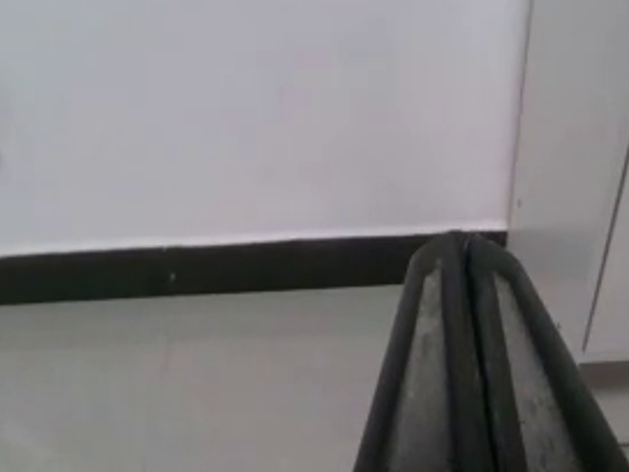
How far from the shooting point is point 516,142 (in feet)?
2.243

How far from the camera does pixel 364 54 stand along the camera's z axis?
0.637 metres

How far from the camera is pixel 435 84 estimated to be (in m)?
0.652

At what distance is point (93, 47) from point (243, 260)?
0.231 meters

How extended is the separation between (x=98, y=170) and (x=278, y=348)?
22.7 centimetres

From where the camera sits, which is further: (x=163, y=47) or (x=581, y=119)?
(x=163, y=47)

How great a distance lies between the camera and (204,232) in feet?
2.413

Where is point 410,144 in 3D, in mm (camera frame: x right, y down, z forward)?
(87, -82, 685)

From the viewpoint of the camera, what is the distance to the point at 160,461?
64.5 centimetres

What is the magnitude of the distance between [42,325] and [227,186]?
23.1cm

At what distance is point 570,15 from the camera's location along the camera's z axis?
0.501m

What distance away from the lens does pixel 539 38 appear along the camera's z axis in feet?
1.906

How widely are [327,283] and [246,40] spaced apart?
25.2 cm

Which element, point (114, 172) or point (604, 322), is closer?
point (604, 322)

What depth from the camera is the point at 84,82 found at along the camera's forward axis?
2.137 ft

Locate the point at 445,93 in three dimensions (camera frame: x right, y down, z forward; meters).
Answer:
(0.114, -0.123, 0.656)

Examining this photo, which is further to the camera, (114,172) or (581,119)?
(114,172)
